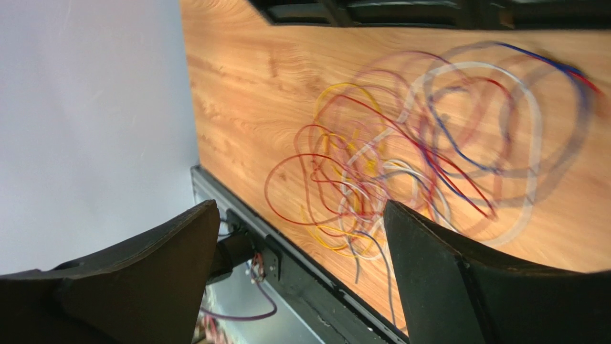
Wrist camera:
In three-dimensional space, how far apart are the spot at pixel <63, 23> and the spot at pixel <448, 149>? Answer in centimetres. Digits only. 68.3
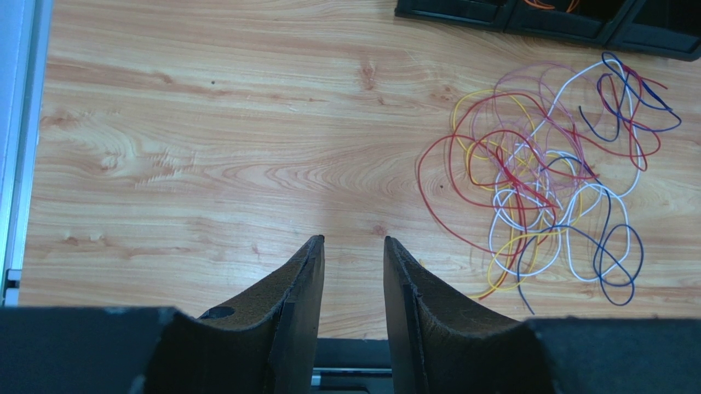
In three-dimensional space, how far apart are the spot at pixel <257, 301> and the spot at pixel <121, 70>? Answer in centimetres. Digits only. 38.6
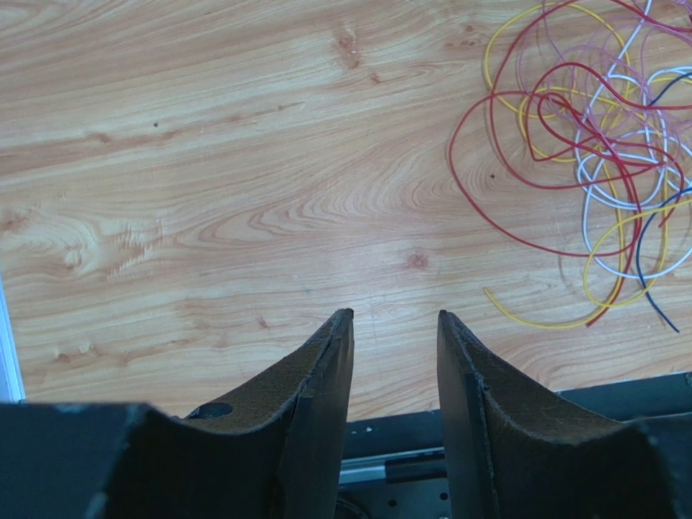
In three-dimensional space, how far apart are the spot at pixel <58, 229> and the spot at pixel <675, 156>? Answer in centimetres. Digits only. 48.7
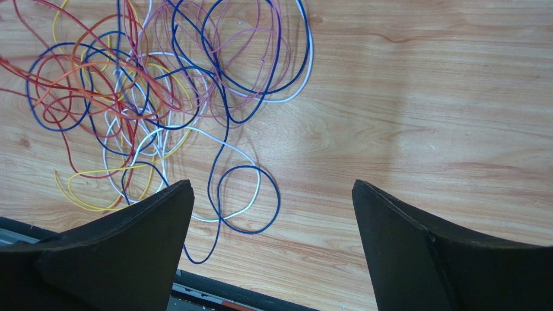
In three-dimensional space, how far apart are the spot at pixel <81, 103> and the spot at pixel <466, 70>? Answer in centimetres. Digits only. 36.0
